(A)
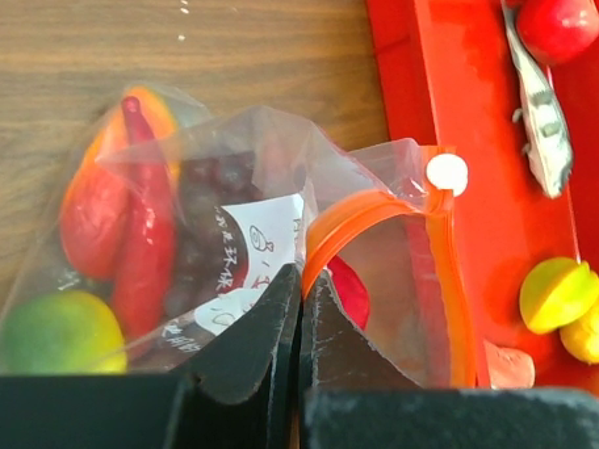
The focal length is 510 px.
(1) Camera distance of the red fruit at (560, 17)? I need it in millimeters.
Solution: 473 mm
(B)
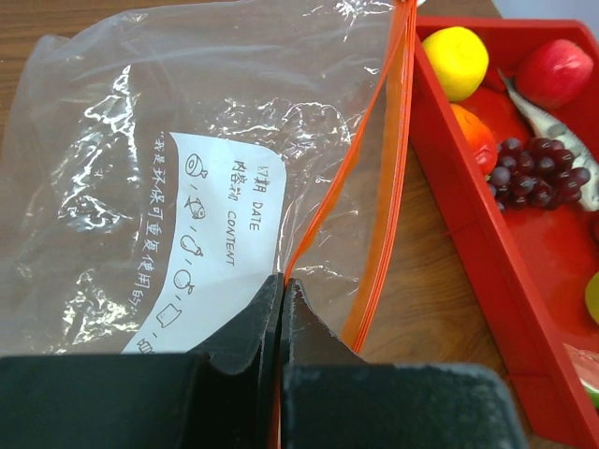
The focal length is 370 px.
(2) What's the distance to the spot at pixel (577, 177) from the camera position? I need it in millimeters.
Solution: 377 mm
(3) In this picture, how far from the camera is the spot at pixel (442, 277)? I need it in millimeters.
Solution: 365 mm
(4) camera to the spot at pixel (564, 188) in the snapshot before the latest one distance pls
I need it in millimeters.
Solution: 568 mm
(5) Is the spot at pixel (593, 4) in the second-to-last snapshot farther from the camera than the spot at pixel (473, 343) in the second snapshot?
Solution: Yes
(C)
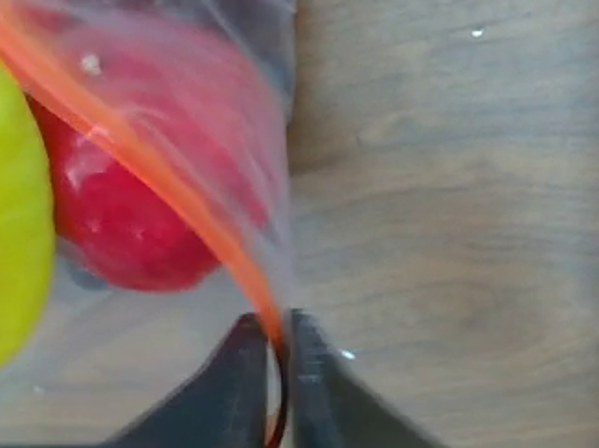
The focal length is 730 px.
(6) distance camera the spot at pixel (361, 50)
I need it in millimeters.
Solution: 287 mm
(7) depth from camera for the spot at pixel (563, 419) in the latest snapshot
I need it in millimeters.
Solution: 291 mm
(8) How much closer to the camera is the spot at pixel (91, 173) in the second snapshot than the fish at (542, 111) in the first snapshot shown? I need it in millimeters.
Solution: 299 mm
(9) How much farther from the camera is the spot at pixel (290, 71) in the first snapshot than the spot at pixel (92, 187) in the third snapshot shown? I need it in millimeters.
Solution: 235 mm
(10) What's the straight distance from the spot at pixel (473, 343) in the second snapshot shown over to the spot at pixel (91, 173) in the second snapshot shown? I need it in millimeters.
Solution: 348 mm
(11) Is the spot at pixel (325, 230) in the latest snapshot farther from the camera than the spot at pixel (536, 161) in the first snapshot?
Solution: No
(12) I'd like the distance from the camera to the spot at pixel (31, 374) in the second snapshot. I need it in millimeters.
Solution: 32 mm
